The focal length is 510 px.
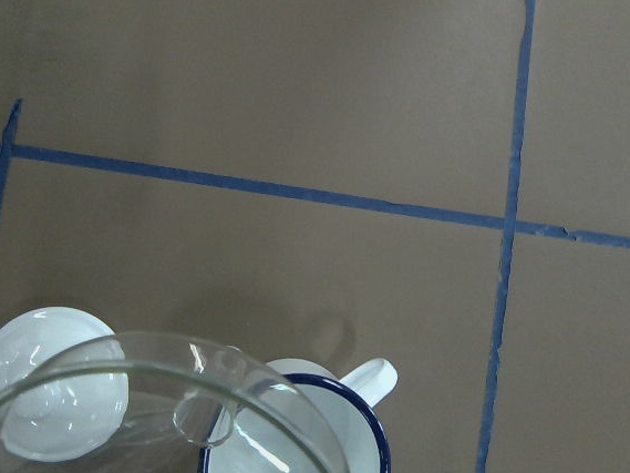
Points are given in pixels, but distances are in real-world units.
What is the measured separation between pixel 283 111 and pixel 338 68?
0.189 feet

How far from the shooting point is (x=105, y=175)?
1.300 feet

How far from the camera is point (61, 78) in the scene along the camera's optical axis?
1.307 ft

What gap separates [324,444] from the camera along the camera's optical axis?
11.87 inches

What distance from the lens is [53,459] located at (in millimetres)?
331

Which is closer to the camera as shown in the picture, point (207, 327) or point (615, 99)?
point (207, 327)

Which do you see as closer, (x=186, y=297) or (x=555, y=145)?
(x=186, y=297)

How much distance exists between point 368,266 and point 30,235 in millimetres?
260

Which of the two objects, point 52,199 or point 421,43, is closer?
point 52,199

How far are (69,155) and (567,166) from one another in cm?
40.2

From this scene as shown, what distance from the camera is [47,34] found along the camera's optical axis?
400 millimetres

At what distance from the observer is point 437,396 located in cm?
40.9

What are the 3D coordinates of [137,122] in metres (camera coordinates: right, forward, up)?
(-0.138, 0.401, 0.089)

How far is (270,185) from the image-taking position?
40.7 centimetres

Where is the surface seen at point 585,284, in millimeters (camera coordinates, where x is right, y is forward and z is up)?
(224, 426, -39)

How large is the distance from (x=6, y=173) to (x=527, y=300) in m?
0.42

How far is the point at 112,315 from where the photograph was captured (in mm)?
390

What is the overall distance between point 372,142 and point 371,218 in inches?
2.45

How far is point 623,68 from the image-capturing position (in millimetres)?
444

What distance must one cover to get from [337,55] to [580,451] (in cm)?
37.8

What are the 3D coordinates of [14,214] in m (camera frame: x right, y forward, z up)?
(-0.228, 0.388, 0.017)
